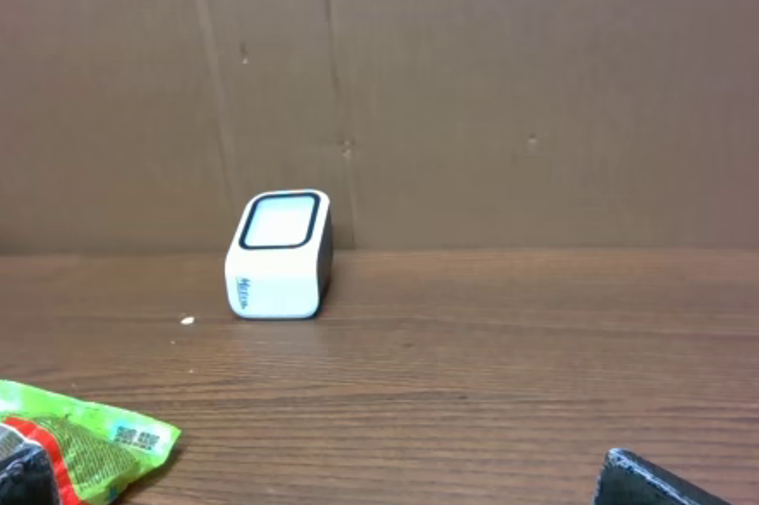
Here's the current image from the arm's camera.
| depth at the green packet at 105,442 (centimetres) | 35.8 |
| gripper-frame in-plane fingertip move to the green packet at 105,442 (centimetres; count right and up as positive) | -14.2, -17.6 |
